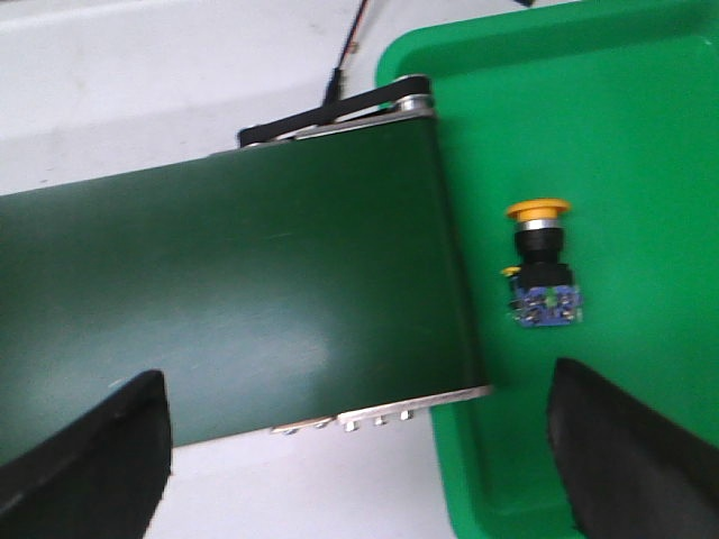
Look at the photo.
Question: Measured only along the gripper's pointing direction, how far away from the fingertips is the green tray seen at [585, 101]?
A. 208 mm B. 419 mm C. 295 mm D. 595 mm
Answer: C.

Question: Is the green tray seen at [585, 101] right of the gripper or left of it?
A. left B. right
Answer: B.

